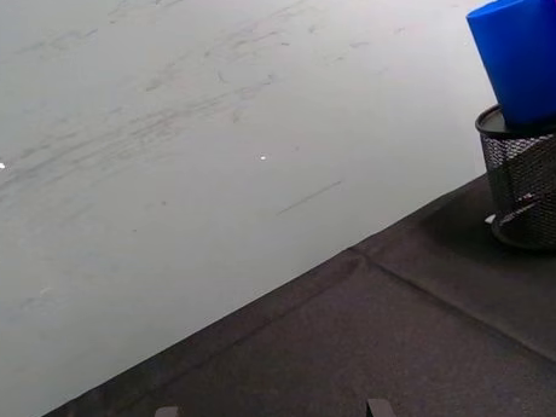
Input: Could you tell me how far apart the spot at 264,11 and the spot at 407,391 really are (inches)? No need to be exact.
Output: 21 inches
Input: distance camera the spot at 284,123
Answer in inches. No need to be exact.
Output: 27 inches
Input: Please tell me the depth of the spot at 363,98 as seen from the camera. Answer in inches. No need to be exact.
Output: 29 inches
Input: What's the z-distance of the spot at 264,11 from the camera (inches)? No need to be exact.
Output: 25 inches
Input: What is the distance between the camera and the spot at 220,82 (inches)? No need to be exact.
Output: 26 inches
